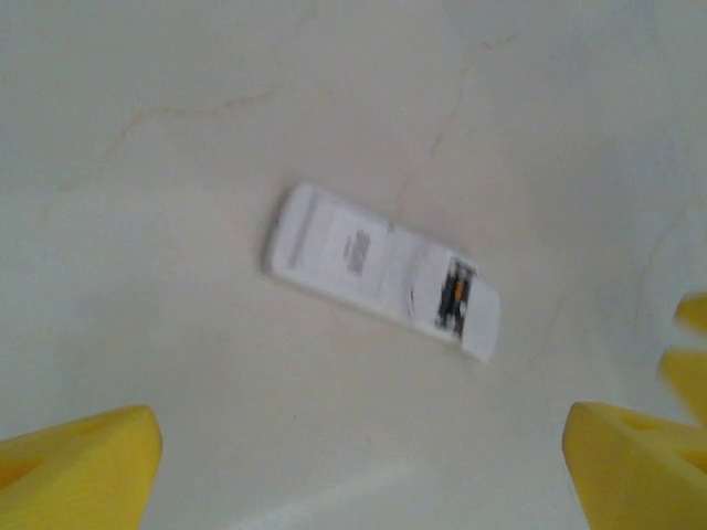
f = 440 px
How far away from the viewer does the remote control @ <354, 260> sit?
The camera is 9.6 inches from the remote control @ <354, 260>.

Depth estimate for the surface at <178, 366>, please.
I'd say 8.4 inches.

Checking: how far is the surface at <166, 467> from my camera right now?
8.2 inches from the camera.

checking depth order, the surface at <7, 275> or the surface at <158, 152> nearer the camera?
Should be the surface at <7, 275>.

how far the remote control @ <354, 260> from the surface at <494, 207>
Straight line: 5.3 inches.

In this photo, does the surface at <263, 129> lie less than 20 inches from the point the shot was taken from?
Yep

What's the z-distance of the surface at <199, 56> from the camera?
9.0 inches.

